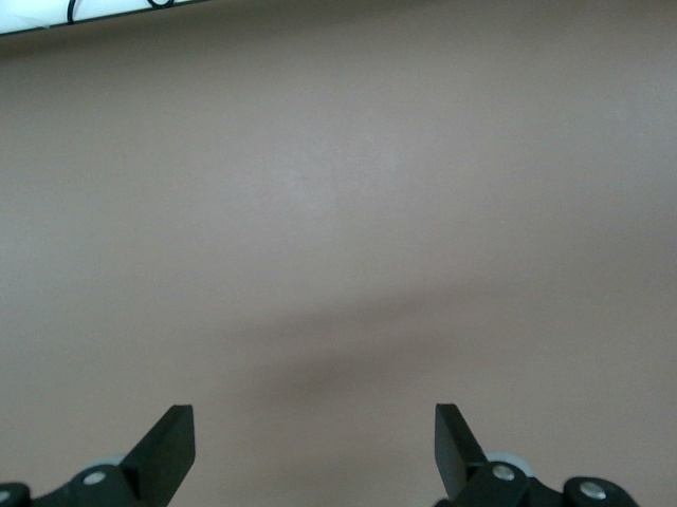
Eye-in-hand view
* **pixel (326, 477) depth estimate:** 57.6cm.
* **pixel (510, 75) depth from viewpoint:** 53.6cm.
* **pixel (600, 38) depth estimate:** 53.3cm.
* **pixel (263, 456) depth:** 57.3cm.
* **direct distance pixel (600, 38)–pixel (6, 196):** 81.3cm.
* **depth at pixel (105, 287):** 55.3cm.
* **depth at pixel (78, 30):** 52.8cm.
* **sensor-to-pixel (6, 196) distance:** 54.3cm.
